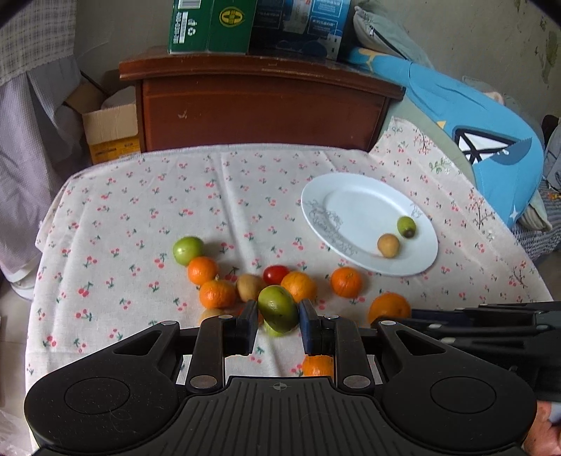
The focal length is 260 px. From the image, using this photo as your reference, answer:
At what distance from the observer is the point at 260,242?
0.29 metres

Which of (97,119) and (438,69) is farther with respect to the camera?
(438,69)

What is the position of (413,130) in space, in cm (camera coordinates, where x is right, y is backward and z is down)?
(24.1, -40.5, -20.4)

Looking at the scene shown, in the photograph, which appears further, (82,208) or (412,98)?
(412,98)

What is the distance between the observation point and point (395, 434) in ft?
0.13

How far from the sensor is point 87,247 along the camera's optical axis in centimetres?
23.5

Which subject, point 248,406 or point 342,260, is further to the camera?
point 342,260

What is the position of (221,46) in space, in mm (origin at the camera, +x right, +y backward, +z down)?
(-83, -279, -268)

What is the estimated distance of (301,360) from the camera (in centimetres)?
20.2

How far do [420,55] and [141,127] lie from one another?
594 millimetres

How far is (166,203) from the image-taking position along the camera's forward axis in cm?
30.9

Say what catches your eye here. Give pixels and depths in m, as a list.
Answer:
- brownish blush (277, 308): 0.140 m
- cherry-print cotton tablecloth (140, 210): 0.292 m
- small red tomato (275, 274): 0.245 m

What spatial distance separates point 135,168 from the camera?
0.35 m

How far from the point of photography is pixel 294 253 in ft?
0.94

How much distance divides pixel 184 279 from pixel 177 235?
61mm

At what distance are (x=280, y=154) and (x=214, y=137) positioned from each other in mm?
117

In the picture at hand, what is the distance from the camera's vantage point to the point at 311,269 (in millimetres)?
275

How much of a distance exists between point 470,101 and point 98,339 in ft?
1.83
